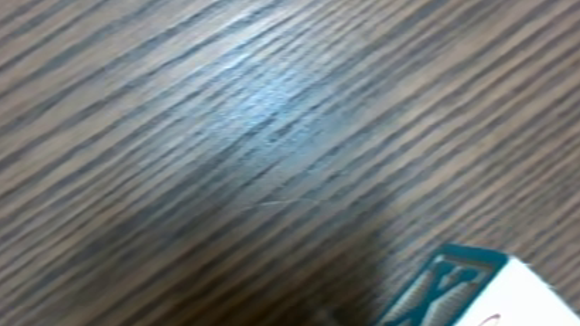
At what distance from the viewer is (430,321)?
0.254ft

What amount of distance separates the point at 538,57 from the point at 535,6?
0.012 m

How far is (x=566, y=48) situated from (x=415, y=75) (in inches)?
1.46

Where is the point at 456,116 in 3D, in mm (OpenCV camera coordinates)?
(38, -10, 105)

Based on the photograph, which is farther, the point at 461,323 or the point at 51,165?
the point at 51,165

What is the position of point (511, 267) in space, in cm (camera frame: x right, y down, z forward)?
(3.5, 1.7, 7.2)

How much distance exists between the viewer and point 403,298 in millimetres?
94

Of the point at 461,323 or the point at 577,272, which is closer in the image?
the point at 461,323

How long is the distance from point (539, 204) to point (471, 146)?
0.81 inches

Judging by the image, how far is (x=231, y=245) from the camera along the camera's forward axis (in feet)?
0.321

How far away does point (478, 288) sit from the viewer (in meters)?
0.073

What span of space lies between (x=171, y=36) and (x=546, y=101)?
8.6cm

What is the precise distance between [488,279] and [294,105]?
5.3 cm

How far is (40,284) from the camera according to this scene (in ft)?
0.308

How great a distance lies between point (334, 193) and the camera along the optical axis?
0.331 feet

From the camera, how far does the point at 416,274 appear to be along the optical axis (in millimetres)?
99

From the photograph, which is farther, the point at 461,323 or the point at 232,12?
the point at 232,12

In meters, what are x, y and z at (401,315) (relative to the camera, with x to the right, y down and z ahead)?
(0.022, 0.030, 0.088)

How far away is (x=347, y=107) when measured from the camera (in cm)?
10.3

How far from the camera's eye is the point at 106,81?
0.100 meters
